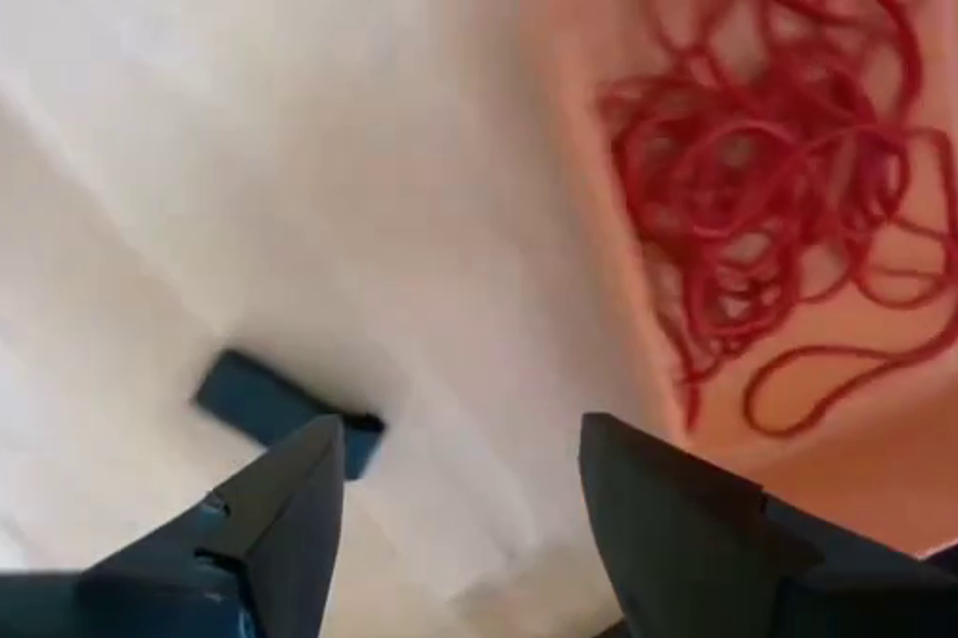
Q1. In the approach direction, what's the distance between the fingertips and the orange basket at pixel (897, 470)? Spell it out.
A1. seven centimetres

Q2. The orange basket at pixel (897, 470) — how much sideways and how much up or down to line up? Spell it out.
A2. right by fourteen centimetres and down by five centimetres

